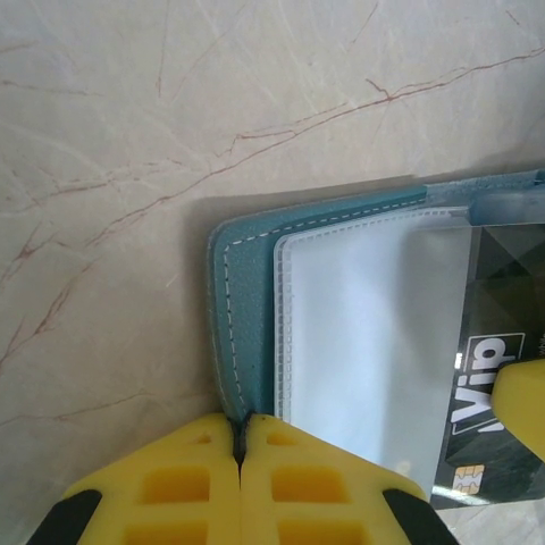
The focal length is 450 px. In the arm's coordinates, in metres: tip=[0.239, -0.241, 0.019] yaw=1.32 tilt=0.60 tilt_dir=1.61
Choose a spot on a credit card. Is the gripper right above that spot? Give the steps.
Credit card: at (530, 296)
Where the gripper would land: (231, 432)
Gap right in the picture ≈ 0.071 m
Gap up in the picture ≈ 0.023 m
Picture right, in the arm's axes = (cos(yaw), sin(yaw)) = (cos(1.32), sin(1.32)) = (0.248, 0.969)
Picture up, in the arm's axes = (-sin(yaw), cos(yaw)) = (-0.969, 0.248)
Move = gap right · picture right + gap up · picture up = 0.071 · (0.248, 0.969) + 0.023 · (-0.969, 0.248) = (-0.005, 0.075) m
Goal = tip + move = (0.239, -0.241) + (-0.005, 0.075) = (0.234, -0.166) m
Distance to move = √((-0.005)² + 0.075²) = 0.075 m
Lined up (within 0.02 m)? 0.075 ≥ 0.02, so no
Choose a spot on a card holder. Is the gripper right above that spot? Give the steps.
Card holder: at (246, 323)
Where the gripper would land: (231, 432)
Gap right in the picture ≈ 0.001 m
Gap up in the picture ≈ 0.027 m
Picture right, in the arm's axes = (cos(yaw), sin(yaw)) = (cos(1.32), sin(1.32)) = (0.248, 0.969)
Picture up, in the arm's axes = (-sin(yaw), cos(yaw)) = (-0.969, 0.248)
Move = gap right · picture right + gap up · picture up = 0.001 · (0.248, 0.969) + 0.027 · (-0.969, 0.248) = (-0.026, 0.008) m
Goal = tip + move = (0.239, -0.241) + (-0.026, 0.008) = (0.213, -0.233) m
Distance to move = √((-0.026)² + 0.008²) = 0.027 m
Lined up (within 0.02 m)? 0.027 ≥ 0.02, so no
